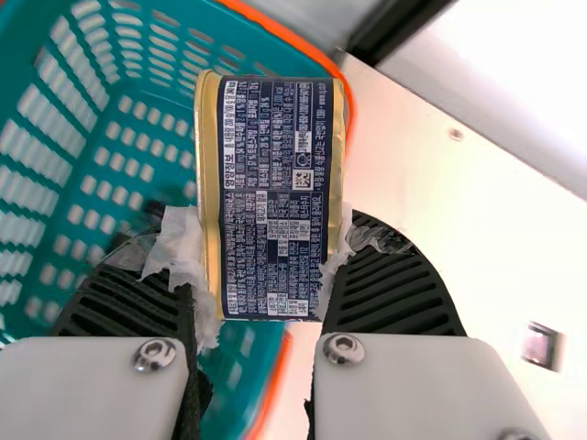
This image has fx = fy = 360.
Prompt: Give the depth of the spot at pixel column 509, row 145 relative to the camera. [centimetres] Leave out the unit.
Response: 52.8

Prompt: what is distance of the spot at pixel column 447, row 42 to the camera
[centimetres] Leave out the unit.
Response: 41.5

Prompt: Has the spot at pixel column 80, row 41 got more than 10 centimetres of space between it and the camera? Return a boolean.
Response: True

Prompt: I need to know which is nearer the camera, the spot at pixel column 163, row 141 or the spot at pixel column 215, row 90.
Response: spot at pixel column 215, row 90

